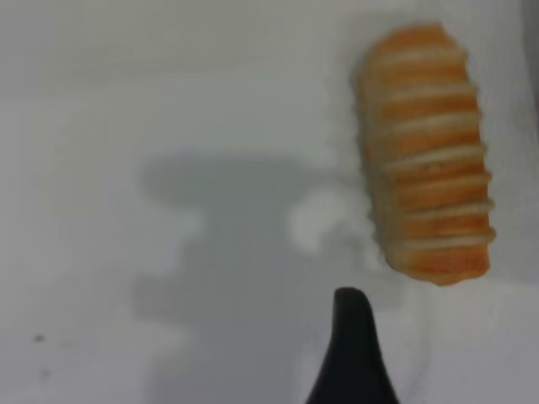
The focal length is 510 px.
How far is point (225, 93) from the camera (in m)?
0.313
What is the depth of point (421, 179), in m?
0.277
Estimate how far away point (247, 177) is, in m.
0.311
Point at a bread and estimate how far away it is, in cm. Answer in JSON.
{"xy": [424, 149], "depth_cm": 27.7}
